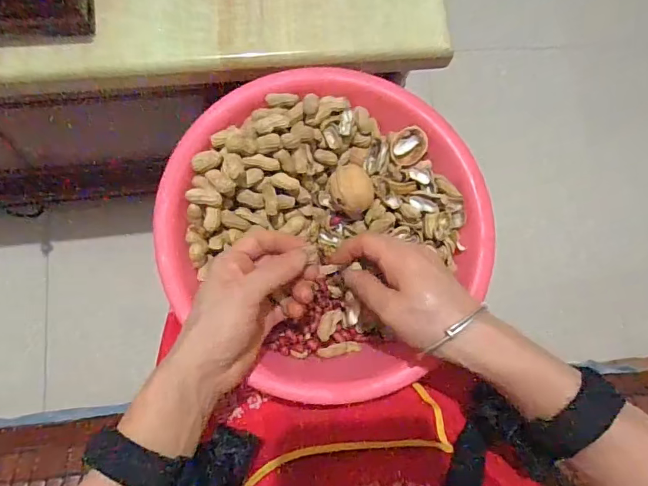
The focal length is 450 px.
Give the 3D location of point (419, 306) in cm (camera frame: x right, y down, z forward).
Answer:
(6.3, 4.2, 29.6)

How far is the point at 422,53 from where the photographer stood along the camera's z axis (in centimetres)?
48.9

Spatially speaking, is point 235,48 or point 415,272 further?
point 235,48

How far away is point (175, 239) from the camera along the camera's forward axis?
0.35 metres

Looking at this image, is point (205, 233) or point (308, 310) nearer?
point (205, 233)

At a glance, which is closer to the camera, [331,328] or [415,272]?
[415,272]

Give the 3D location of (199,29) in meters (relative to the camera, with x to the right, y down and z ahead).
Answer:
(-0.131, -0.225, 0.469)

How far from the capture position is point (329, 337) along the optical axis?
38.4 centimetres

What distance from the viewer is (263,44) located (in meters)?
0.47

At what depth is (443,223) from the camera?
1.236ft

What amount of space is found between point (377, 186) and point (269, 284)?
144 millimetres

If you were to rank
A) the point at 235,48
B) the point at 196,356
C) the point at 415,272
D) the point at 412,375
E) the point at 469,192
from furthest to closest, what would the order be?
1. the point at 235,48
2. the point at 469,192
3. the point at 412,375
4. the point at 415,272
5. the point at 196,356

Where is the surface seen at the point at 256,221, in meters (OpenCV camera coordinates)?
(-0.058, -0.018, 0.379)

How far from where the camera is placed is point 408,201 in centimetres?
38.3

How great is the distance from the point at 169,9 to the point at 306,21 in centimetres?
14.5

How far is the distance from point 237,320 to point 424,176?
0.20 m

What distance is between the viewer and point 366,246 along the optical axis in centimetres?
32.3

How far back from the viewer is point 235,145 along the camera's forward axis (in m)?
0.36

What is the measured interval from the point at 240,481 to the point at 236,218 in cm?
19.7

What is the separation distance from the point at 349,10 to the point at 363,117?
16.7cm

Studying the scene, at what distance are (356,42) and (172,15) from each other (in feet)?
0.65

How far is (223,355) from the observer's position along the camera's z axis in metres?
0.28

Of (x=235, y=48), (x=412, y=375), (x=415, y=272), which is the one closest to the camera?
(x=415, y=272)
